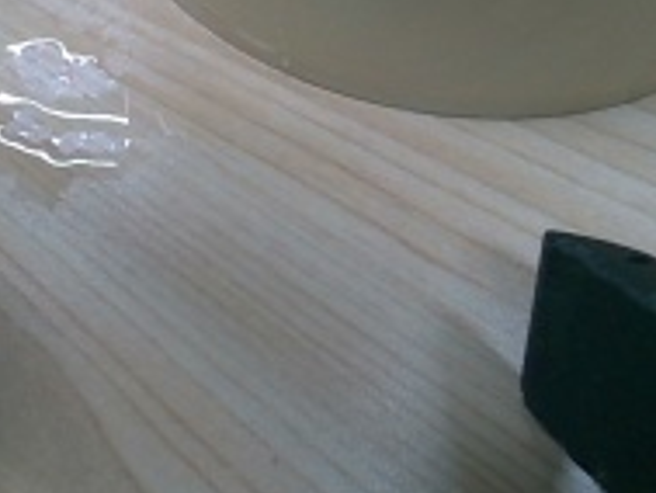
For this image, determine the depth of the spot at pixel (463, 376).
=> About 4 inches.
Along the viewing direction, how far away is the spot at pixel (373, 442)?
=> The camera is 4 inches from the spot at pixel (373, 442).
If I drew a straight line from the spot at pixel (532, 12) to the spot at pixel (53, 397), how long would it be?
=> 3 inches or so.
Give the depth of the spot at pixel (404, 210) relative to the camera.
=> Its depth is about 5 inches.
Depth reading at the spot at pixel (53, 397)?
=> Around 4 inches.
the depth at the spot at pixel (459, 206)?
=> I'd say 5 inches.
How far into the scene is the spot at pixel (532, 12), counting from the camera?
=> 4 inches.
